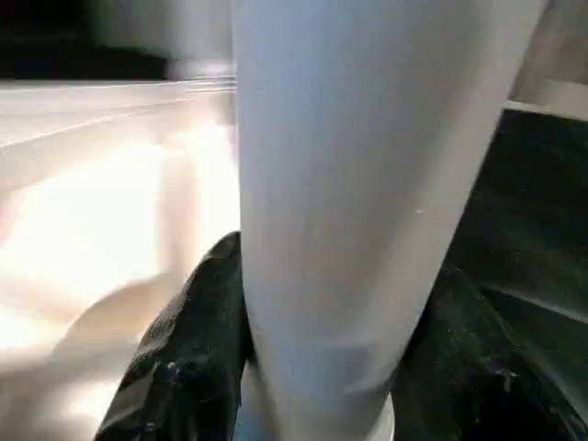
Along the viewing direction, how far away is the tube at (349,202) in mm?
Roughly 51 mm.
depth from camera for the point at (304,235)
(Unit: mm)
Roughly 56 mm.
How much depth separates the point at (388,172) from the point at (243,288) in mm?
Roughly 23 mm.
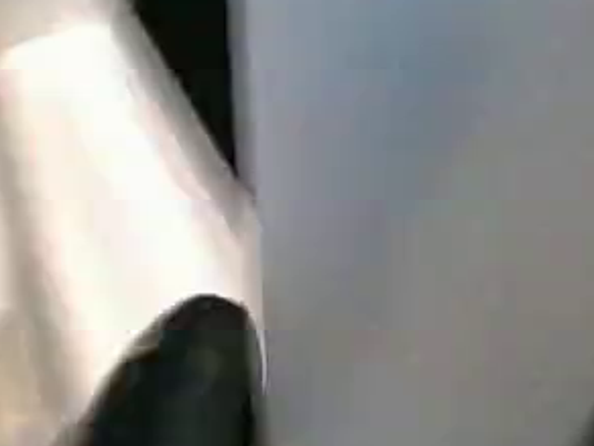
Along the viewing direction, how far away is the point at (165,373) in mm?
Roughly 69 mm.
depth from camera for the point at (403,432)
(Unit: mm)
Roughly 64 mm.
How much depth separates the point at (230,335) from the point at (51,113) in mm?
Roughly 207 mm.
